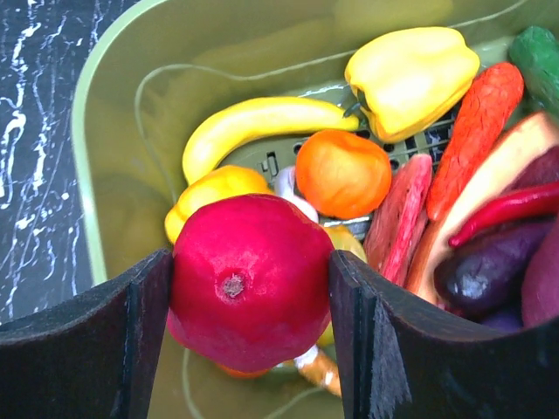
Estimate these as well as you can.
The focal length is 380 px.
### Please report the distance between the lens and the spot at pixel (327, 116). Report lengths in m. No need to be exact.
Approximately 0.31 m.

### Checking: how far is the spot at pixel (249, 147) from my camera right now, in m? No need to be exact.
Around 0.34 m.

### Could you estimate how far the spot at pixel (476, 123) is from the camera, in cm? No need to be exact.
It's roughly 28 cm from the lens.

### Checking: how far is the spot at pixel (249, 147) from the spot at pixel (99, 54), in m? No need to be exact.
I'd say 0.15 m.

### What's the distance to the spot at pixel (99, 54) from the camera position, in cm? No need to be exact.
Depth: 21 cm.

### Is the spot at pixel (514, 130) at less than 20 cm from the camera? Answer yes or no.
No

